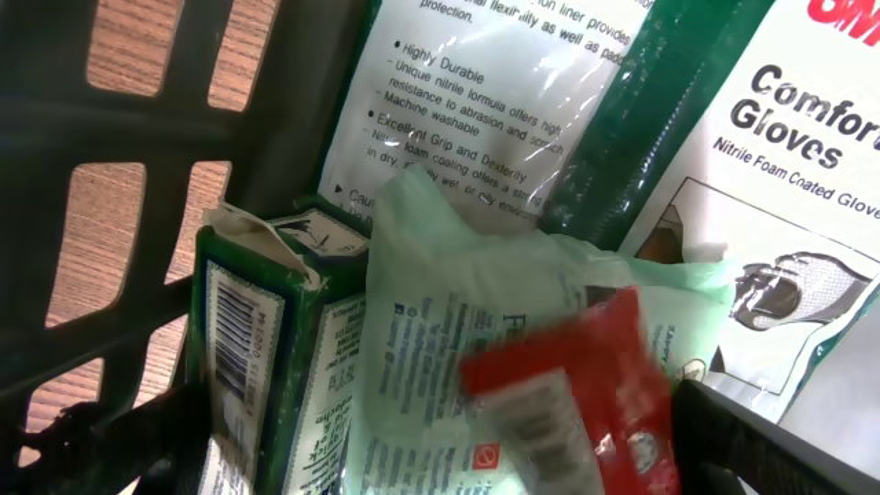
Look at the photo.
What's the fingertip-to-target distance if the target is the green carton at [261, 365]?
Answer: 3.9 cm
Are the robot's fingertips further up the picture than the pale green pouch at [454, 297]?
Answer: no
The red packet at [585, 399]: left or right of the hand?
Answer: right
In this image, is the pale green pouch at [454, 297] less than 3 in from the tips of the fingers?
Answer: yes
